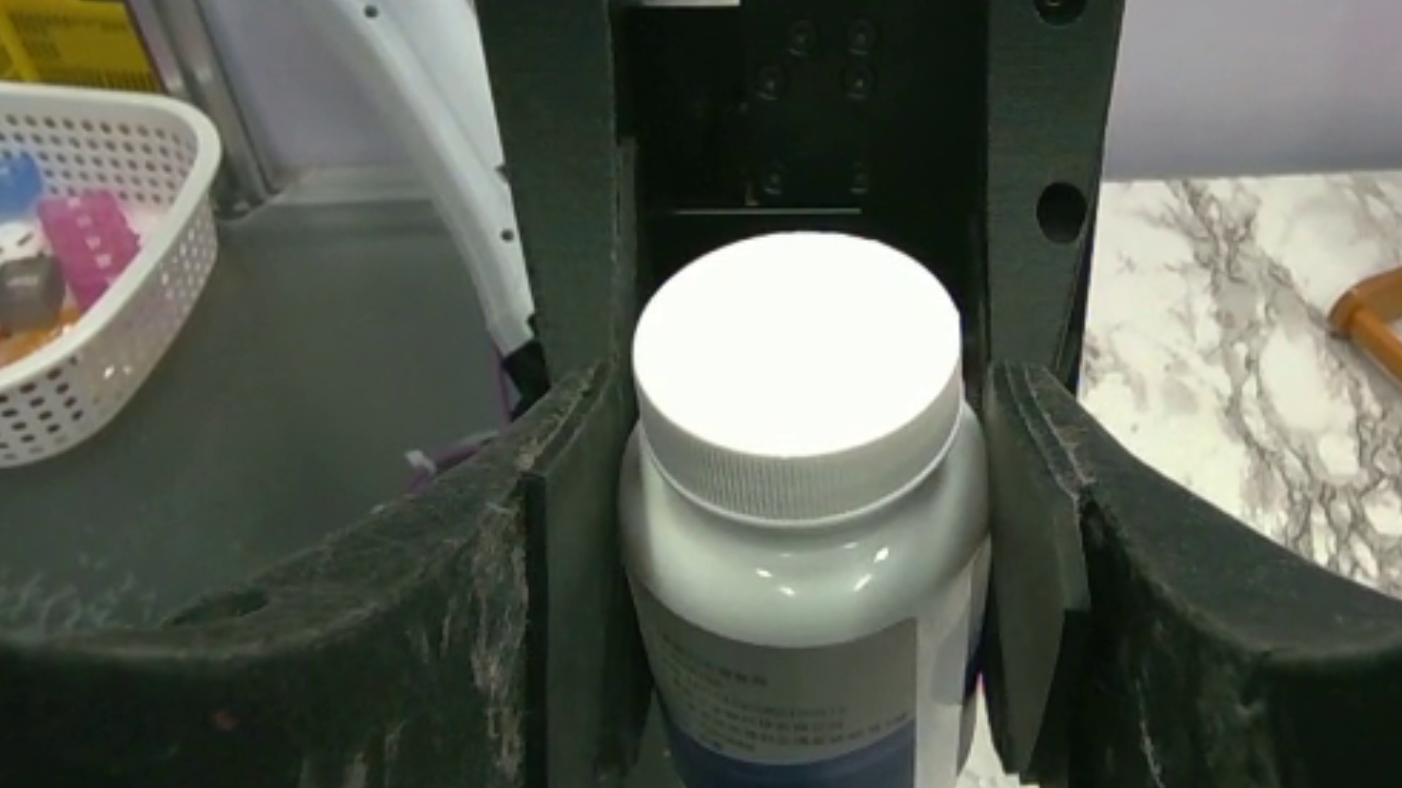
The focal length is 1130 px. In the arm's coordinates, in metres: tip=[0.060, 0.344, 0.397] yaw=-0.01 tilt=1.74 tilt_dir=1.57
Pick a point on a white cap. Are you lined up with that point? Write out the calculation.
White cap: at (803, 355)
Spot straight below the gripper: (810, 383)
Offset right in the picture ≈ -0.001 m
Offset up in the picture ≈ -0.011 m (measured parallel to the ground, though from here the point appears above the landing spot)
Picture right, in the arm's axes = (cos(yaw), sin(yaw)) = (cos(-0.01), sin(-0.01)) = (1.000, -0.010)
Picture up, in the arm's axes = (-sin(yaw), cos(yaw)) = (0.010, 1.000)
Move = offset right · picture right + offset up · picture up = -0.001 · (1.000, -0.010) + (-0.011) · (0.010, 1.000) = (-0.001, -0.011) m
Target = tip + move = (0.060, 0.344) + (-0.001, -0.011) = (0.059, 0.333) m
Length of the move = √((-0.001)² + (-0.011)²) = 0.011 m
Lined up (within 0.02 m)? 0.011 < 0.02, so yes
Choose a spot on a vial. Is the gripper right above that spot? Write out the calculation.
Vial: at (803, 469)
Spot straight below the gripper: (810, 383)
Offset right in the picture ≈ -0.001 m
Offset up in the picture ≈ -0.026 m
Picture right, in the arm's axes = (cos(yaw), sin(yaw)) = (cos(-0.01), sin(-0.01)) = (1.000, -0.010)
Picture up, in the arm's axes = (-sin(yaw), cos(yaw)) = (0.010, 1.000)
Move = offset right · picture right + offset up · picture up = -0.001 · (1.000, -0.010) + (-0.026) · (0.010, 1.000) = (-0.001, -0.026) m
Target = tip + move = (0.060, 0.344) + (-0.001, -0.026) = (0.059, 0.318) m
Length of the move = √((-0.001)² + (-0.026)²) = 0.026 m
Lined up (within 0.02 m)? 0.026 ≥ 0.02, so no
